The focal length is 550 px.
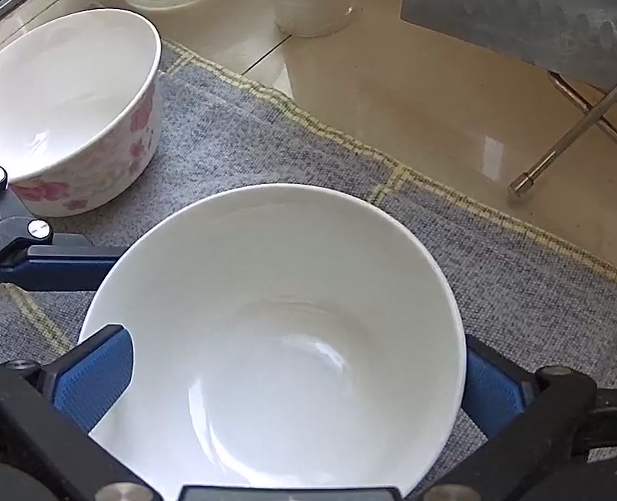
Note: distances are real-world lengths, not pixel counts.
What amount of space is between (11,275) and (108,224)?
0.272 feet

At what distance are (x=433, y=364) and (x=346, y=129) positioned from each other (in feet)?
0.476

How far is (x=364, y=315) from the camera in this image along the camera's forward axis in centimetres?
14.9

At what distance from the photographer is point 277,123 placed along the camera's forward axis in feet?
0.832

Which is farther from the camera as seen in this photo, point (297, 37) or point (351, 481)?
point (297, 37)

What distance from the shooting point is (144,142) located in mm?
228

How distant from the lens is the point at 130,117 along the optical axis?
0.672ft

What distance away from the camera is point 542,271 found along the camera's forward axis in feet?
0.650

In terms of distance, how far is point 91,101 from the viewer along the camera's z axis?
264 millimetres

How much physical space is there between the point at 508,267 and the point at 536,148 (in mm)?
63

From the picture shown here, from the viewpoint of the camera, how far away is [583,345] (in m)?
0.181

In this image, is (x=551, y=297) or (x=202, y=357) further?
(x=551, y=297)

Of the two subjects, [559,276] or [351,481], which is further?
[559,276]

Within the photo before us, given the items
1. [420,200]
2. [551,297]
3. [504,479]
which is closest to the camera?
[504,479]

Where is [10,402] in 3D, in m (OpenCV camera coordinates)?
(-0.045, 0.024, 0.075)

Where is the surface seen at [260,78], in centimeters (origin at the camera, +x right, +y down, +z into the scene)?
(-2.4, -8.7, 27.5)

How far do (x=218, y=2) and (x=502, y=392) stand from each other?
0.973ft

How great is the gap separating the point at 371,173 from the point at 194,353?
0.115 m

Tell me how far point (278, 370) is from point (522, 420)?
8.7 centimetres

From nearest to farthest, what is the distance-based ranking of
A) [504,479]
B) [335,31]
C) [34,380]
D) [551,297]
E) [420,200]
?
[504,479]
[34,380]
[551,297]
[420,200]
[335,31]

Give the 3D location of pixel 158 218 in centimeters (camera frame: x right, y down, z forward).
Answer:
(-6.4, -1.3, 23.4)

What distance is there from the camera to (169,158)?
25.5 centimetres

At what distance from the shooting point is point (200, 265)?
6.00 inches
